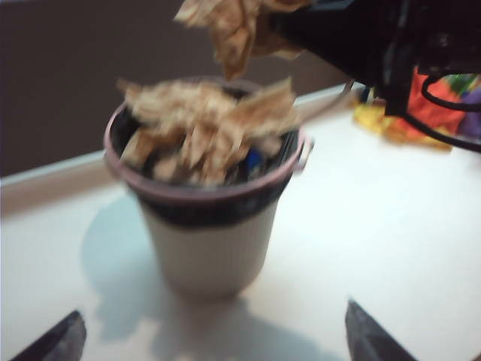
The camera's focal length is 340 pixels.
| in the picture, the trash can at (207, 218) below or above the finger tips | Above. |
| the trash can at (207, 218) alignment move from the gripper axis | 1.4 inches left and 5.2 inches down. |
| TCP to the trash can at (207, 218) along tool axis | 9.3 inches. |
